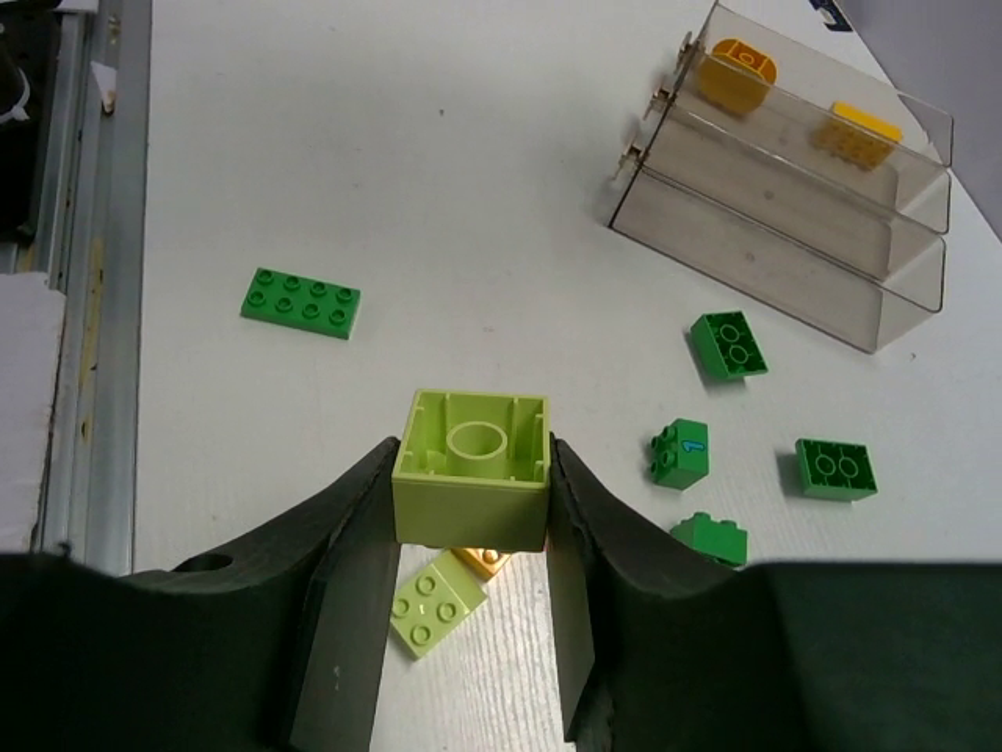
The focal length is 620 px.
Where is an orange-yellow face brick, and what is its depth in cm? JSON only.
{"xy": [857, 137], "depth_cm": 51.2}
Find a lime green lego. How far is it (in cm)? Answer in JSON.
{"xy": [472, 470], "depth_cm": 12.8}
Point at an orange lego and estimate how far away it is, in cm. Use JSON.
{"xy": [736, 74], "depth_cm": 51.9}
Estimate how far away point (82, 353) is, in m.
0.347
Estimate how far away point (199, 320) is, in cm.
36.1
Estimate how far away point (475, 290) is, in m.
0.410
